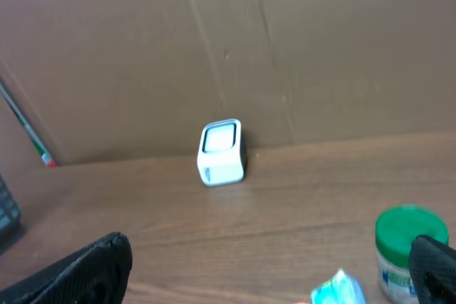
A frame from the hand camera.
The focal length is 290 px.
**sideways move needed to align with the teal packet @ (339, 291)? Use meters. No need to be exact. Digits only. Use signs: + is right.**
+0.06

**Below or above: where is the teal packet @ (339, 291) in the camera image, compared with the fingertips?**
below

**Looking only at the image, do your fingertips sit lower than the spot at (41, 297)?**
no

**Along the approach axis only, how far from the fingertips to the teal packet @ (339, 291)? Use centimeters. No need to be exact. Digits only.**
12

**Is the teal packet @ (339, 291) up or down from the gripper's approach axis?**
down

